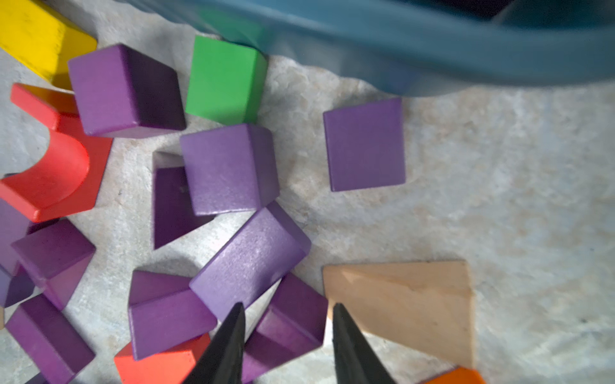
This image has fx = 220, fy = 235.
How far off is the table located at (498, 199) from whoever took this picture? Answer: 0.085 meters
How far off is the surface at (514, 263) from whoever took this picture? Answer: 0.088 meters
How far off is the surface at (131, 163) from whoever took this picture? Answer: 0.119 meters
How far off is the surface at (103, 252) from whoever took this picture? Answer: 0.133 meters
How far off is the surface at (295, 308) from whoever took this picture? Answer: 0.092 meters
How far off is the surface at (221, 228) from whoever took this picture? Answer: 0.112 meters
